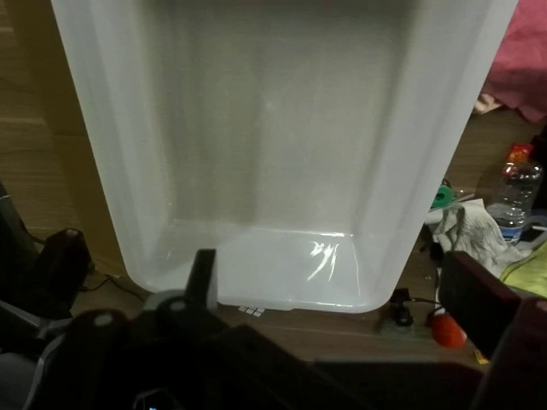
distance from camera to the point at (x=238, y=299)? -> Close to 44.1 cm.
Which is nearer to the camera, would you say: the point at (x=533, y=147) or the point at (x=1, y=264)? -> The point at (x=533, y=147), by the look of it.
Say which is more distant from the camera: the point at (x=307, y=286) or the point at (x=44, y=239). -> My answer is the point at (x=44, y=239).
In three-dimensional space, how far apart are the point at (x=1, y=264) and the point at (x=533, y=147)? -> Best guess: 255.3 cm.
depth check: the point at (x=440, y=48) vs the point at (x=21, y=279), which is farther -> My answer is the point at (x=21, y=279).
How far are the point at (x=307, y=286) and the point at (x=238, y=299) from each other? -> My estimate is 7.5 cm.
